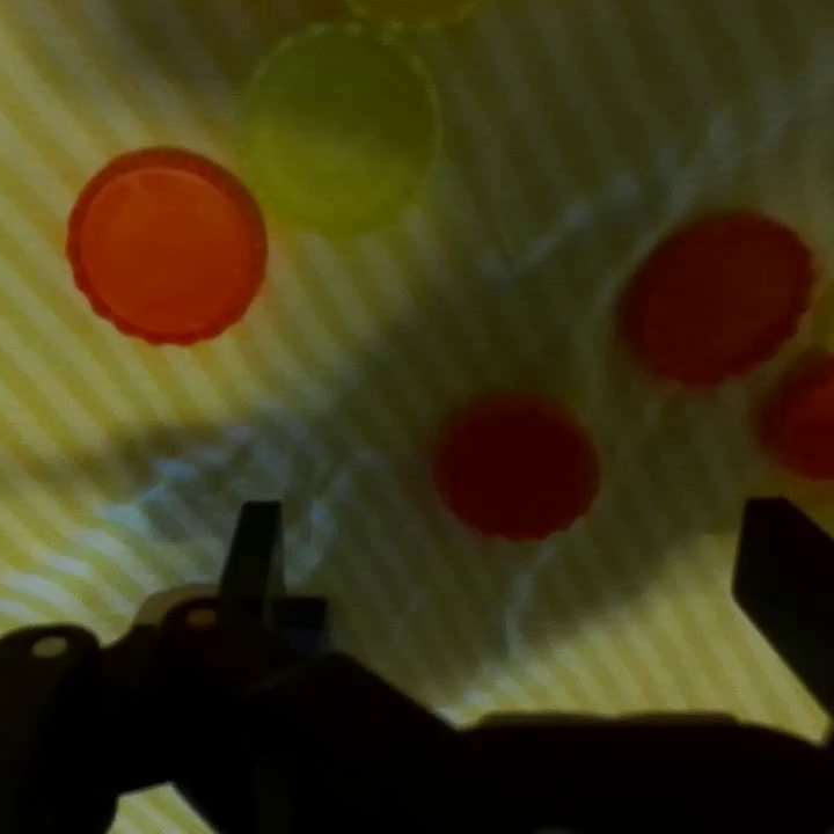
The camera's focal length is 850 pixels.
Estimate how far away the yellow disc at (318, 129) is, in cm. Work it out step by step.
Real span: about 3.0 cm
Edge pixels: (243, 126), (436, 136)
Span in the image = sqrt((436 - 243)^2 + (136 - 126)^2) = 193 px
Distance from the camera = focal length * real span / span in the image = 850 * 3.0 / 193 = 13.2 cm
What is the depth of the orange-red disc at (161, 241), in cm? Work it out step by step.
Real span: about 3.2 cm
Edge pixels: (87, 184), (247, 307)
Span in the image = sqrt((247 - 87)^2 + (307 - 184)^2) = 202 px
Distance from the camera = focal length * real span / span in the image = 850 * 3.2 / 202 = 13.5 cm
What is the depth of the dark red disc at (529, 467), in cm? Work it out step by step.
Real span: about 3.2 cm
Edge pixels: (433, 467), (598, 467)
Span in the image = 598 - 433 = 165 px
Distance from the camera = focal length * real span / span in the image = 850 * 3.2 / 165 = 16.5 cm
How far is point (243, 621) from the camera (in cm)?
11.5
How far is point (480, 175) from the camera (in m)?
0.138
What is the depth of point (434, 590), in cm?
18.1
